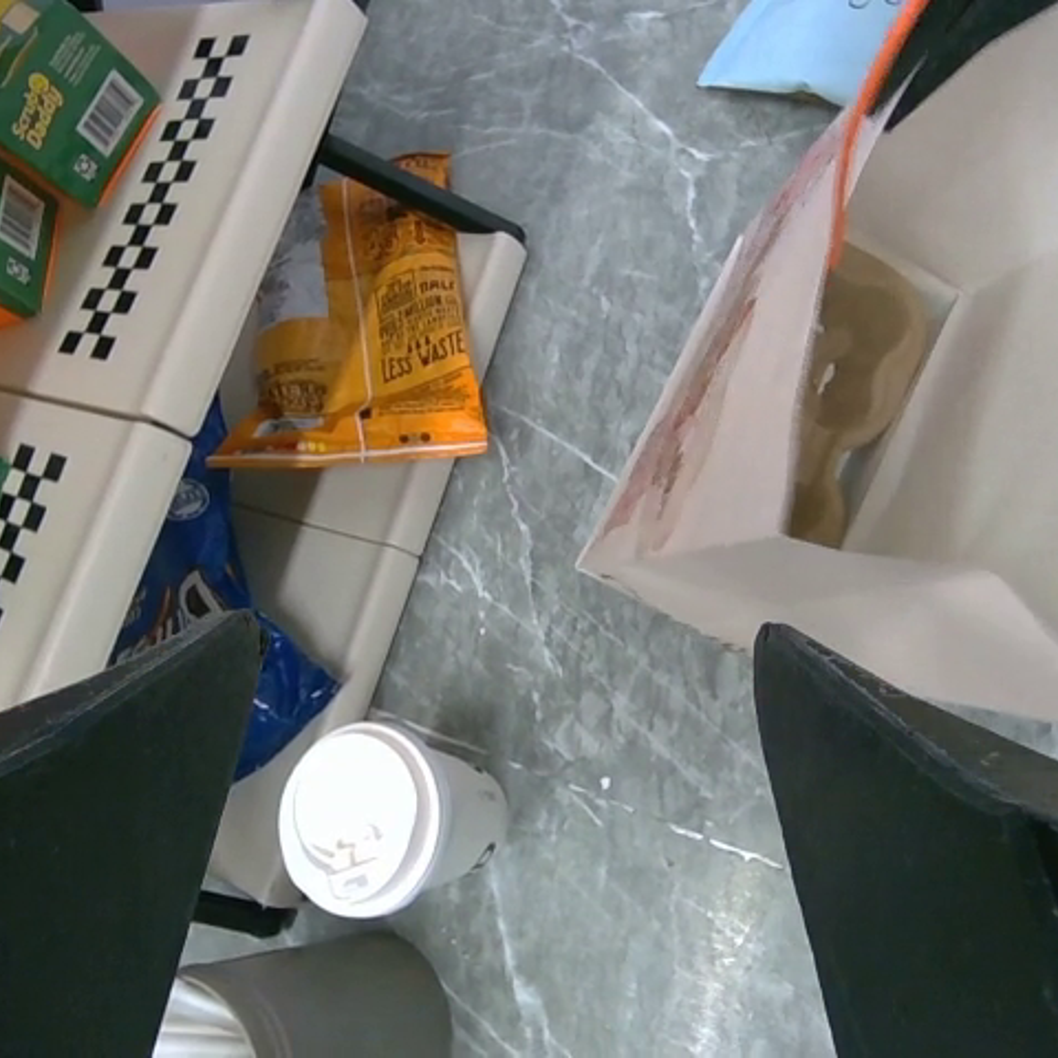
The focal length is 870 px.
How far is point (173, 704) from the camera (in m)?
0.12
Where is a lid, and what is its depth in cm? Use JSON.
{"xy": [360, 827], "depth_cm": 40.4}
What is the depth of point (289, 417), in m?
0.55
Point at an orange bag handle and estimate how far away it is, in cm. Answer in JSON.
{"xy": [851, 137], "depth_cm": 21.1}
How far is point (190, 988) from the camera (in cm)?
37.3
